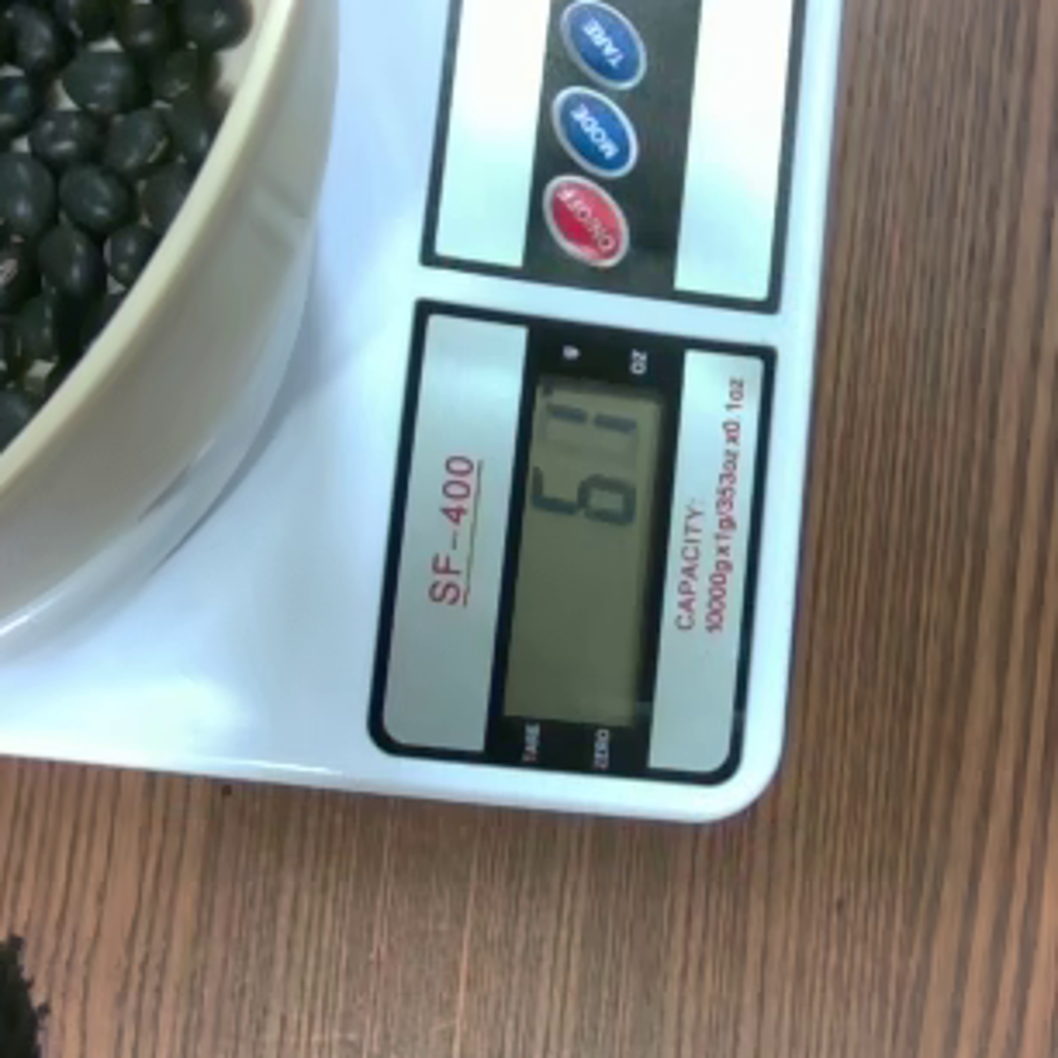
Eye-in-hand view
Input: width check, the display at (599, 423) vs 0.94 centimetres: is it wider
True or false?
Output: True
